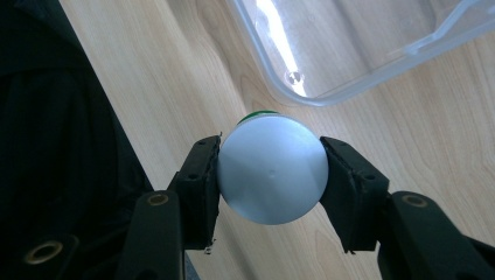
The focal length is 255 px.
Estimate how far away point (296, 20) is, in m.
0.250
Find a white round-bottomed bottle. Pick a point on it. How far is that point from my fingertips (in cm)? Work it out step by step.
Where the fingertips would meet: at (267, 154), depth ≈ 11.2 cm
White round-bottomed bottle: at (271, 169), depth ≈ 8.7 cm
Ahead = object depth - fingertip depth = 8.7 - 11.2 = -2.5 cm
Right of the fingertips ≈ -0.1 cm
Down from the fingertips ≈ 0.4 cm
Distance = √(ahead² + right² + down²) = √((-2.5)² + (-0.1)² + 0.4²) = 2.5 cm
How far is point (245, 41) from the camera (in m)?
0.253
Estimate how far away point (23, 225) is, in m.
0.295
